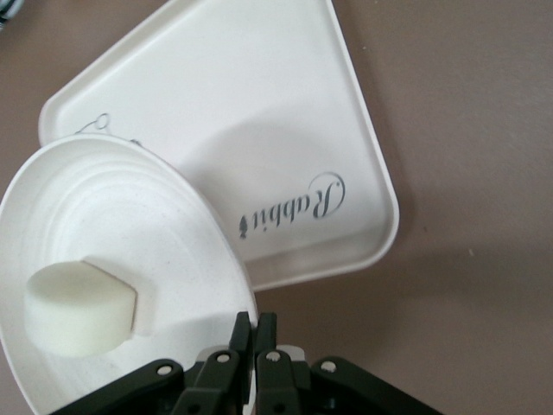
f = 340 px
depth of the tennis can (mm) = Can't see any tennis can.
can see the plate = Yes.
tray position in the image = (259, 121)
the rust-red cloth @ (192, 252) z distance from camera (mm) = Not in the image.
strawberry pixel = Not visible.
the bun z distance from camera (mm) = 180
